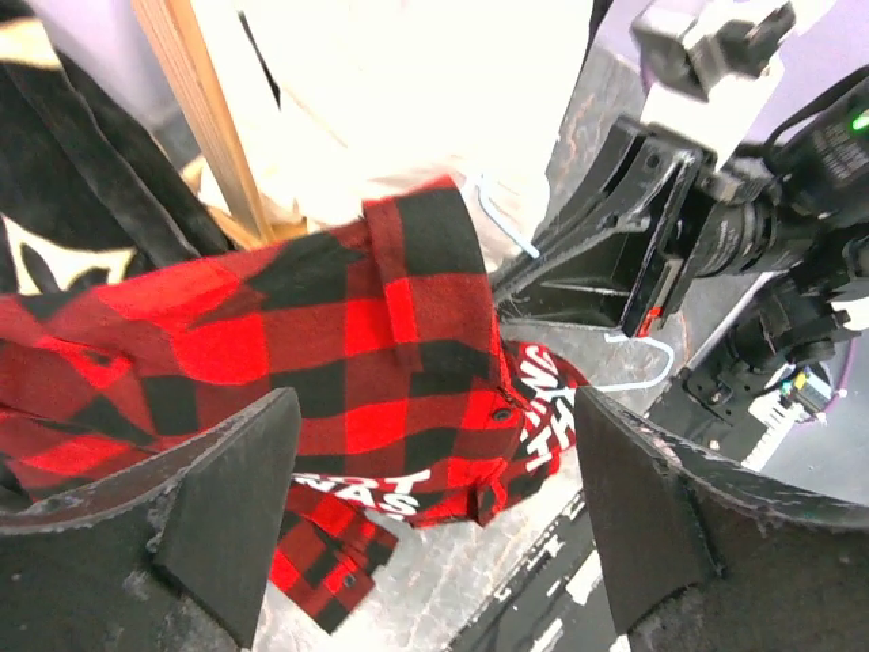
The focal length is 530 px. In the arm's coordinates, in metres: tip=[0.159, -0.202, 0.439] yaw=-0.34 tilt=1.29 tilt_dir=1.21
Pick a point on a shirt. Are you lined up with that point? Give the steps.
Shirt: at (436, 424)
Going straight down, the gripper lands at: (422, 493)
Gap right in the picture ≈ 0.006 m
Gap up in the picture ≈ 0.031 m
Picture right, in the arm's axes = (cos(yaw), sin(yaw)) = (cos(-0.34), sin(-0.34)) = (0.943, -0.333)
Picture up, in the arm's axes = (-sin(yaw), cos(yaw)) = (0.333, 0.943)
Move = gap right · picture right + gap up · picture up = 0.006 · (0.943, -0.333) + 0.031 · (0.333, 0.943) = (0.016, 0.027) m
Goal = tip + move = (0.159, -0.202) + (0.016, 0.027) = (0.175, -0.175) m
Distance to move = √(0.016² + 0.027²) = 0.031 m
Lined up (within 0.02 m)? 0.031 ≥ 0.02, so no
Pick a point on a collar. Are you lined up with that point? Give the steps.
Collar: at (424, 237)
Going straight down, the gripper lands at: (422, 493)
Gap right in the picture ≈ -0.003 m
Gap up in the picture ≈ 0.083 m
Picture right, in the arm's axes = (cos(yaw), sin(yaw)) = (cos(-0.34), sin(-0.34)) = (0.943, -0.333)
Picture up, in the arm's axes = (-sin(yaw), cos(yaw)) = (0.333, 0.943)
Move = gap right · picture right + gap up · picture up = -0.003 · (0.943, -0.333) + 0.083 · (0.333, 0.943) = (0.025, 0.079) m
Goal = tip + move = (0.159, -0.202) + (0.025, 0.079) = (0.184, -0.123) m
Distance to move = √(0.025² + 0.079²) = 0.083 m
Lined up (within 0.02 m)? 0.083 ≥ 0.02, so no
